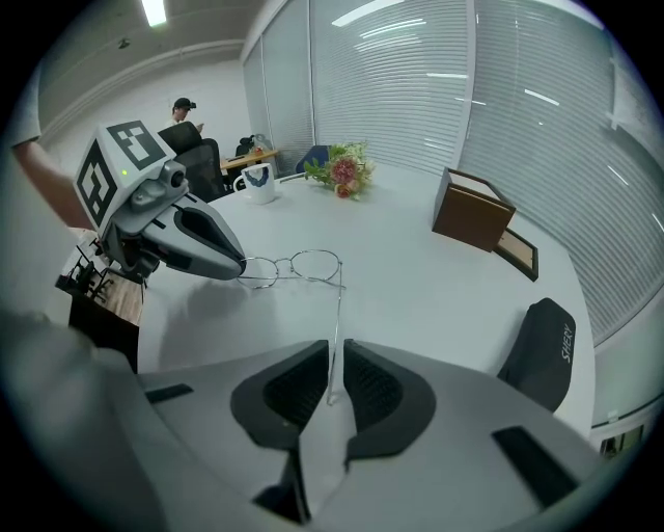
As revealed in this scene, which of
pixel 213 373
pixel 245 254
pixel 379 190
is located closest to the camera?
pixel 213 373

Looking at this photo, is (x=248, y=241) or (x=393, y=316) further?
(x=248, y=241)

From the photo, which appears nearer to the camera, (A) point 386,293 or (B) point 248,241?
(A) point 386,293

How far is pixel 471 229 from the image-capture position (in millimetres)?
225

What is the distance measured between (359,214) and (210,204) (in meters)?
0.511

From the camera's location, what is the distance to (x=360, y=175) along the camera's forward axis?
1.222 feet

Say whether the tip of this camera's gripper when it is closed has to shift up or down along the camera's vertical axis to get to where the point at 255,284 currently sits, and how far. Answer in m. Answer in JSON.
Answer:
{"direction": "up", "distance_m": 0.027}

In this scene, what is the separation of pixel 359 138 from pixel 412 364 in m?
1.104

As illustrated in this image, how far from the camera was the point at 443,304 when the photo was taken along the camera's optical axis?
163mm

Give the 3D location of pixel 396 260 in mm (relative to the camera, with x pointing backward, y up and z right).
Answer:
(-220, 6, 89)

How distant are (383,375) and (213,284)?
243 mm

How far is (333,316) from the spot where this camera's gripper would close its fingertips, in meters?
0.056

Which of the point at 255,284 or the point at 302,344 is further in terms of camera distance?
the point at 255,284

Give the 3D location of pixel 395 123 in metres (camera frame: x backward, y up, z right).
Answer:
(-0.593, 0.703, 0.299)

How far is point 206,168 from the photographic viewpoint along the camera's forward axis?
0.700 m

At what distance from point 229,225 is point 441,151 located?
0.833 meters

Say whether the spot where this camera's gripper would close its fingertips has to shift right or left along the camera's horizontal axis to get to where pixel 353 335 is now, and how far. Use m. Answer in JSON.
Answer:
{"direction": "right", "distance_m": 0.024}

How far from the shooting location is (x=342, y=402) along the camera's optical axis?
4.11 inches

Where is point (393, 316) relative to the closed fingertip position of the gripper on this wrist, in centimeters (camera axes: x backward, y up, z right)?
(-5.2, -0.3, 7.0)

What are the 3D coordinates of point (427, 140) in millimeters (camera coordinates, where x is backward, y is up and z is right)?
(-533, 554, 413)

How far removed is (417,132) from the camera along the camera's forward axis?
21.49 inches

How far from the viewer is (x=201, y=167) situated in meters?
0.676

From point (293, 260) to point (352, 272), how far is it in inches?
3.49

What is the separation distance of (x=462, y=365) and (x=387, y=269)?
14.2cm

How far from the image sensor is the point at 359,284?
0.630 feet

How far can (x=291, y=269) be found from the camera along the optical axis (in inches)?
8.39

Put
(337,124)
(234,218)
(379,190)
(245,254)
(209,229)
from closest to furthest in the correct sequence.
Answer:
(209,229)
(245,254)
(234,218)
(379,190)
(337,124)
